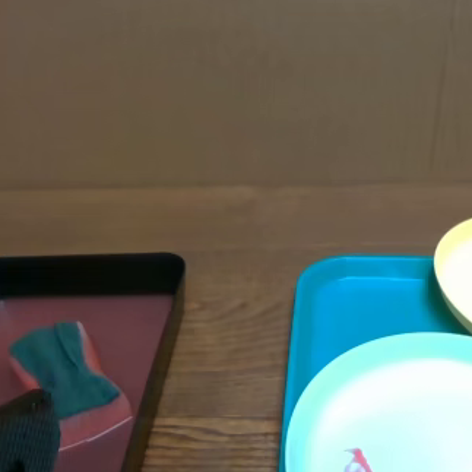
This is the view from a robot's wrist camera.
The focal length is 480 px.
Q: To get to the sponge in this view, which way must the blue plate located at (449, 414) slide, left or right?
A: Left
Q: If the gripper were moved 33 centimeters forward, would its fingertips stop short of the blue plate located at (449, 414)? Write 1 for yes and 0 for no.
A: 0
